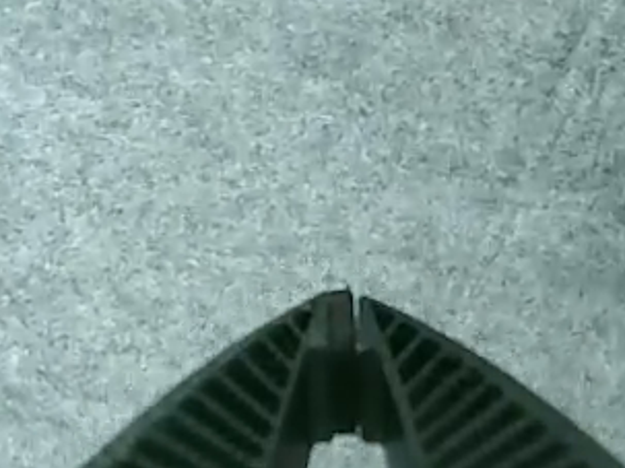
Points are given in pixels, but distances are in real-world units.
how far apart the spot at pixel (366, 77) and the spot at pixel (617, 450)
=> Roughly 4.8 inches in a straight line.
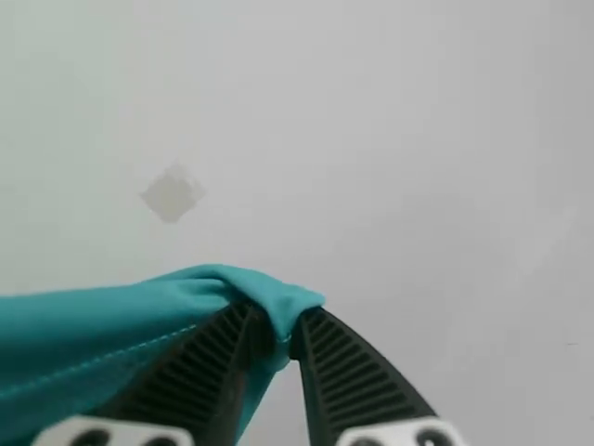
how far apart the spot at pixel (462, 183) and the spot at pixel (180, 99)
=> Roughly 9.8 inches in a straight line.
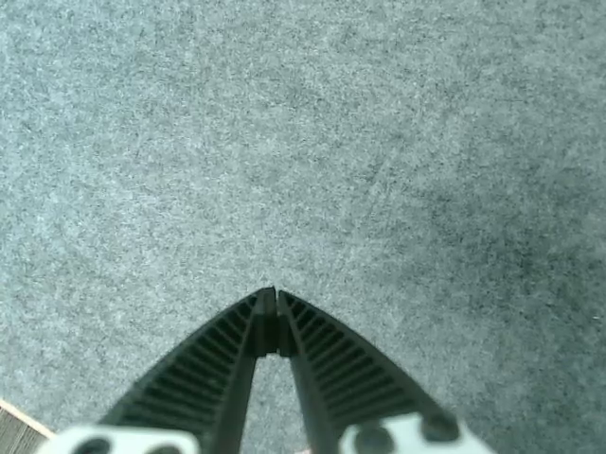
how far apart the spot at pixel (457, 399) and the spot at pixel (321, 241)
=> Roughly 4.7 inches in a straight line.
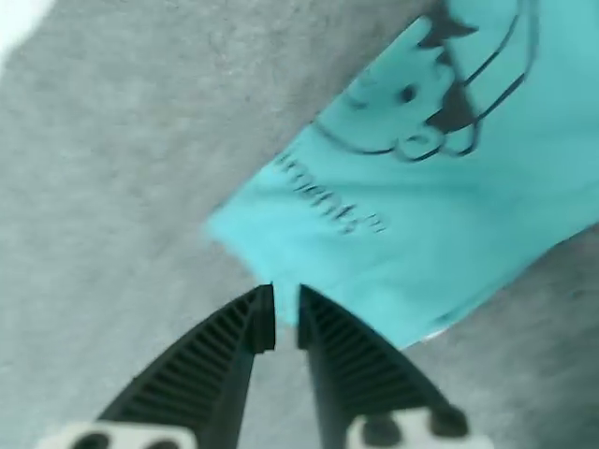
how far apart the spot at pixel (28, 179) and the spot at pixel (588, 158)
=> Roughly 15.6 inches in a straight line.
